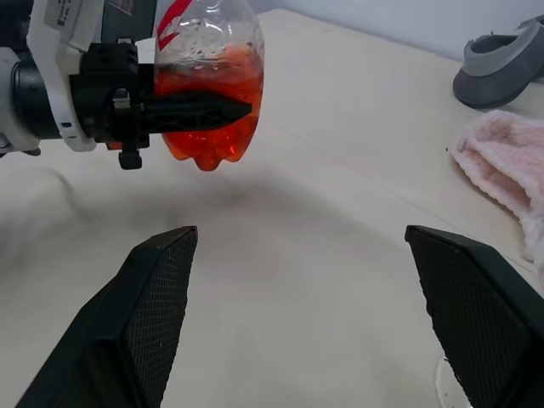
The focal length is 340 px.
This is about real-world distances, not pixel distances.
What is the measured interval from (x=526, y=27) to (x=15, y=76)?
56.0 cm

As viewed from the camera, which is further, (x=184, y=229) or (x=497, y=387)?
(x=184, y=229)

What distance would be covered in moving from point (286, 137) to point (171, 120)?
20.3cm

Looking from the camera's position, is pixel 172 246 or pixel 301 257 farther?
pixel 301 257

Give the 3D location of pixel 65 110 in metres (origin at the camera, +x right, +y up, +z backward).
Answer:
(-0.120, 0.058, -0.195)

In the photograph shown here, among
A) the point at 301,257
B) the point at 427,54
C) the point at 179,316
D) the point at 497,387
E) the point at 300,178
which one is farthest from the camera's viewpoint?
the point at 427,54

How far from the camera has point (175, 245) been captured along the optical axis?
85 mm

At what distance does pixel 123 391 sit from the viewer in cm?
6.1

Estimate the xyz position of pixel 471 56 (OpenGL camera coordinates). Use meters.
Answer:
(0.270, 0.201, -0.439)

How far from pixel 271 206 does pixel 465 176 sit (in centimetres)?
21.2

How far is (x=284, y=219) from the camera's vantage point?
0.29m

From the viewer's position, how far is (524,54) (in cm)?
39.7

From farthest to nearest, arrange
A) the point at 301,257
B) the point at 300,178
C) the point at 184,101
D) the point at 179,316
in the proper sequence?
the point at 300,178 → the point at 301,257 → the point at 184,101 → the point at 179,316

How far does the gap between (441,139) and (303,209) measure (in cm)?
21.9

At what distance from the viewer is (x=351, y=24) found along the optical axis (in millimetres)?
708

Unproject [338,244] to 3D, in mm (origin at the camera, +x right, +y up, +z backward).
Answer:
(58, -31, -276)

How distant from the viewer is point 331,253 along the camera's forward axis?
26.8 cm

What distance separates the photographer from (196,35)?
0.20 meters

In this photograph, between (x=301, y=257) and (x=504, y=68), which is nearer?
(x=301, y=257)

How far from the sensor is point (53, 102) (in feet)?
0.63

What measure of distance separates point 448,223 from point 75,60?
31.1 centimetres

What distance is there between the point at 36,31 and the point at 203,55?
0.289 ft

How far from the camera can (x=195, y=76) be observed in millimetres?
209
